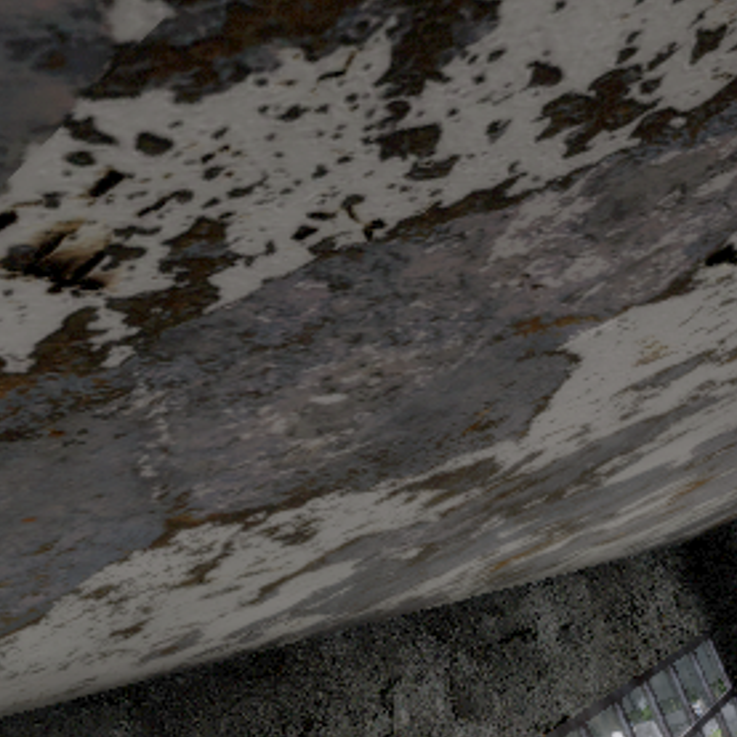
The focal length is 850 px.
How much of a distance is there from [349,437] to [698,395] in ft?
6.78

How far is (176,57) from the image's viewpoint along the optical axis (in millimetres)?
1174

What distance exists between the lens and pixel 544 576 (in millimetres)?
10668

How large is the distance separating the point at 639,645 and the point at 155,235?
12720 millimetres

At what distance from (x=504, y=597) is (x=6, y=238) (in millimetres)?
9487

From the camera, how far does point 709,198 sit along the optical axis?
202 cm

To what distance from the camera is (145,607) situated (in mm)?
3887

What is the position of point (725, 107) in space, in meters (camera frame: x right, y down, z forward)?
(0.71, -0.50, 1.68)

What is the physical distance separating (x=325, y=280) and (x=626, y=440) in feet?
9.81

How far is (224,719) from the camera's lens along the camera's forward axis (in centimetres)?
626

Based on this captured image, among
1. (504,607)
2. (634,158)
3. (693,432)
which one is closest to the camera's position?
(634,158)

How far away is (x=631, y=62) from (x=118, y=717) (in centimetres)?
550

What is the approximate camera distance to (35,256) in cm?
144

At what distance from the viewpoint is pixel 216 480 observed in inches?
104

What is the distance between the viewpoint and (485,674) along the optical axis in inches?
353

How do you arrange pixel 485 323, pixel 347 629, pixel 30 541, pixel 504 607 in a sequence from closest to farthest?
1. pixel 485 323
2. pixel 30 541
3. pixel 347 629
4. pixel 504 607

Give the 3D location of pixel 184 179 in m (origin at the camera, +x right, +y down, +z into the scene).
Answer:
(-0.25, -0.26, 1.38)

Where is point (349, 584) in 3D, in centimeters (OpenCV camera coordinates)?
(-10, 139, 537)

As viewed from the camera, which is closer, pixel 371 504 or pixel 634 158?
pixel 634 158

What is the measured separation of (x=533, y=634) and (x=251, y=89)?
9.91 metres

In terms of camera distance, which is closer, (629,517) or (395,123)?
(395,123)

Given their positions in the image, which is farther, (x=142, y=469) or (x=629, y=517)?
(x=629, y=517)

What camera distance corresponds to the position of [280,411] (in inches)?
91.4
